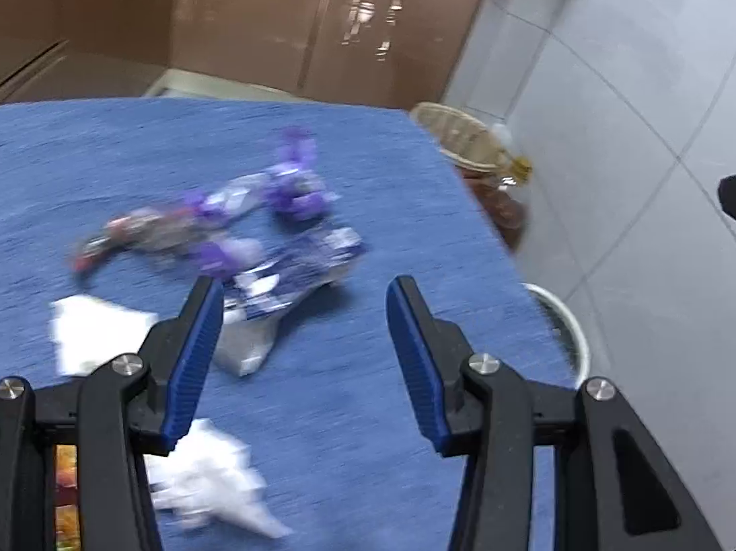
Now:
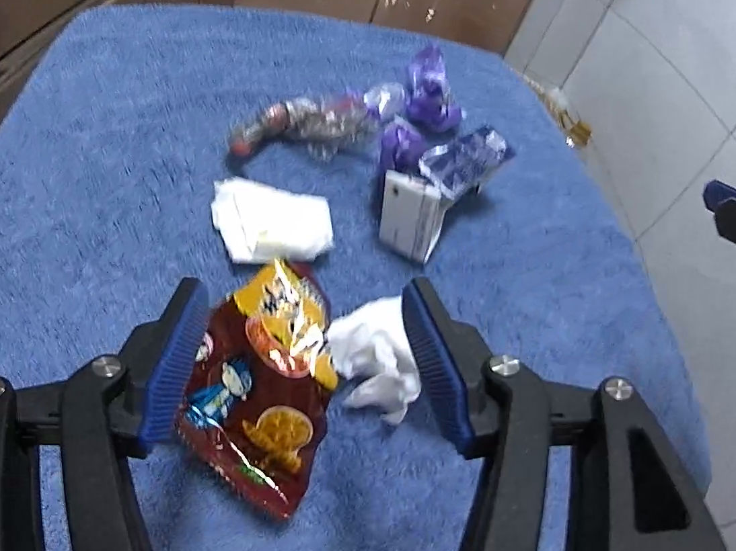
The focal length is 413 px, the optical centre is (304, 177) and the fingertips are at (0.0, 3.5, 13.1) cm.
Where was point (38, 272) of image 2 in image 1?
out of view
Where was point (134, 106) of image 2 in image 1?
[8, 217]
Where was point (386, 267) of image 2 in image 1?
[212, 379]
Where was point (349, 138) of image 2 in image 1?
[194, 242]
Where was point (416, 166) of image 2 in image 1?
[234, 283]
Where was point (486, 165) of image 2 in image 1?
[325, 268]
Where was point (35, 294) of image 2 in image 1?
out of view
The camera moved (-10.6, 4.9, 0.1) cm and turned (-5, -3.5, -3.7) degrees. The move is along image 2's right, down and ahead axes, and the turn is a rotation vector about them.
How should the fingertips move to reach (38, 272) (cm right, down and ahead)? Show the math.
Match in image 1: out of view, so can't triangulate
Estimated depth ≈ 19.4 cm
Right of the camera ≈ -15.1 cm
Down from the camera ≈ 5.4 cm
From the fingertips = (right, down, depth) - fingertips = (-15.1, 5.4, 19.4) - (0.0, 3.5, 13.1) = (-15.1, 1.9, 6.3) cm
Between the fingers? no
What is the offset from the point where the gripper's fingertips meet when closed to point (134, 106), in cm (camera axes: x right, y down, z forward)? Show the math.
Match in image 1: (8, 217)
Lens distortion: too large to triangulate
Estimated depth ≈ 30.6 cm
Right of the camera ≈ -13.6 cm
Down from the camera ≈ -5.6 cm
From the fingertips = (right, down, depth) - fingertips = (-13.6, -5.6, 30.6) - (0.0, 3.5, 13.1) = (-13.6, -9.1, 17.5) cm
Between the fingers? no
